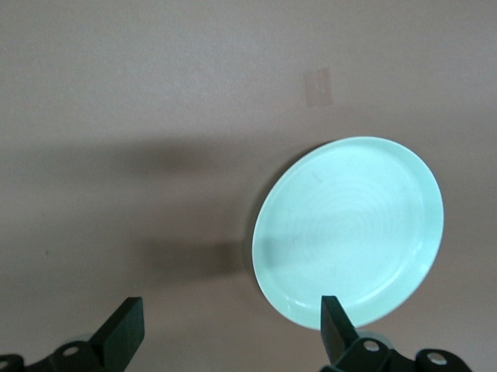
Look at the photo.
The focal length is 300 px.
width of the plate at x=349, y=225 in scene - 18 centimetres
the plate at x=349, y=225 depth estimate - 28 centimetres
